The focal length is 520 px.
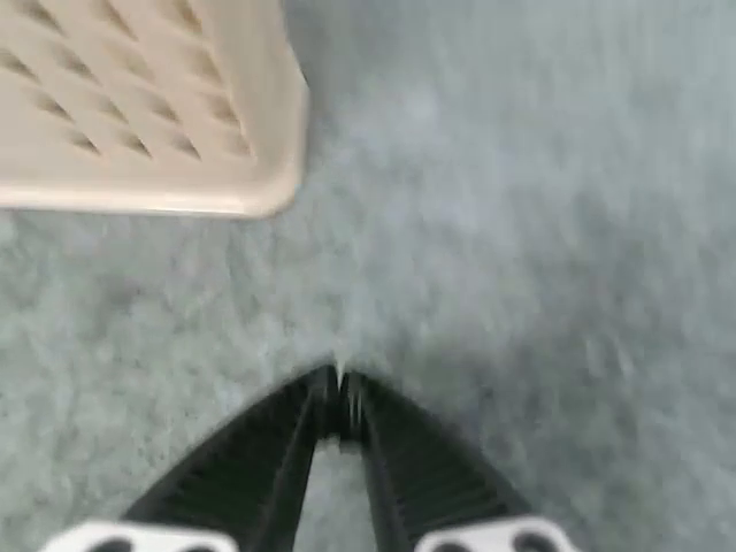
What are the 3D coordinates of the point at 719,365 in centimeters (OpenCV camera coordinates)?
(10.9, 2.8, 16.7)

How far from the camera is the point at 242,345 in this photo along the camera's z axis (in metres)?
0.168

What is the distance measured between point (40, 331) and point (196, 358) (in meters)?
0.052

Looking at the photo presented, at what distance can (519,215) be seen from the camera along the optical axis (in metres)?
0.185

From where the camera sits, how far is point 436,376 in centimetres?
16.5

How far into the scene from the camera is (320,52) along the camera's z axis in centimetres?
21.1

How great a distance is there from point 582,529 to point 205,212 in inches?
6.19

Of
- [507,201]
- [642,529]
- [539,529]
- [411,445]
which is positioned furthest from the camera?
[507,201]

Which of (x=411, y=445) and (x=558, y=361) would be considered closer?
(x=411, y=445)

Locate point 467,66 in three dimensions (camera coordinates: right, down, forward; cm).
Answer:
(3.6, -8.5, 20.9)

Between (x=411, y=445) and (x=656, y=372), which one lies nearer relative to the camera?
(x=411, y=445)

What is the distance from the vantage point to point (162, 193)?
18.6cm

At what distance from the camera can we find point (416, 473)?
8.9 cm

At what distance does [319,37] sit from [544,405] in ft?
0.546

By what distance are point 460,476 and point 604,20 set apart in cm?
21.0

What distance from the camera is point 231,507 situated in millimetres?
80

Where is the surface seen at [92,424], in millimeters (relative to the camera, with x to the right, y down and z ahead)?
(-88, 45, 160)

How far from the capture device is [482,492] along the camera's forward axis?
84 millimetres

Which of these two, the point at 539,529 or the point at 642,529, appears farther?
the point at 642,529

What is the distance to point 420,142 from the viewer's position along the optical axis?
0.643 feet

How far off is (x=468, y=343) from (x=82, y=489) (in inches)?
4.91

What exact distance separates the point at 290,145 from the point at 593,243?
114 mm

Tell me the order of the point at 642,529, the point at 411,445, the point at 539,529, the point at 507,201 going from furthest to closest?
the point at 507,201, the point at 642,529, the point at 411,445, the point at 539,529
